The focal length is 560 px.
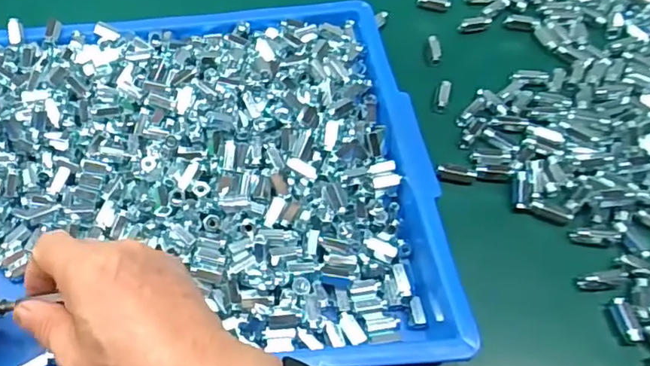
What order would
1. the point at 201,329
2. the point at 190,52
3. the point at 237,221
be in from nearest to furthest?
1. the point at 201,329
2. the point at 237,221
3. the point at 190,52

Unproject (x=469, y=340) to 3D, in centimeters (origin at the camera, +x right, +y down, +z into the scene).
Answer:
(7.7, 8.8, 34.7)

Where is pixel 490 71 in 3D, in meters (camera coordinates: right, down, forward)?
(0.135, -0.097, 0.516)

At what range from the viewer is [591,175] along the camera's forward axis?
0.461 meters

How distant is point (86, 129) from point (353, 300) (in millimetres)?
226

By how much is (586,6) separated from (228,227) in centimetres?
39.1

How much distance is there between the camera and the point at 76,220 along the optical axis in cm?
37.4

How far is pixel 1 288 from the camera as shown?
0.356 m

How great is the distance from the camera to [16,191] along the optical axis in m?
0.378

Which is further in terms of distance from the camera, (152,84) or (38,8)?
(38,8)

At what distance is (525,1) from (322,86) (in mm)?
241

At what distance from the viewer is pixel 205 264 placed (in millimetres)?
370

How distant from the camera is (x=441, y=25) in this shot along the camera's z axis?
534 mm

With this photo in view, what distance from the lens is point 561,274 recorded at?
432 mm

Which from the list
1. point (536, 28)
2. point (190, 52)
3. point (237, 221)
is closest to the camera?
point (237, 221)

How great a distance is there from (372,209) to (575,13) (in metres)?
0.296

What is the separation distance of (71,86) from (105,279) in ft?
0.640

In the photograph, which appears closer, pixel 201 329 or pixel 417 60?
pixel 201 329

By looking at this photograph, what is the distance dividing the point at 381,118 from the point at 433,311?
0.466ft

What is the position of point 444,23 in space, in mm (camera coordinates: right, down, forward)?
(103, -145, 534)

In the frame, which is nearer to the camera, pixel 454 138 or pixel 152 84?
pixel 152 84

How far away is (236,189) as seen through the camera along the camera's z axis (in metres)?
0.392

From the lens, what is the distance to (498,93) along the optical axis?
19.46 inches
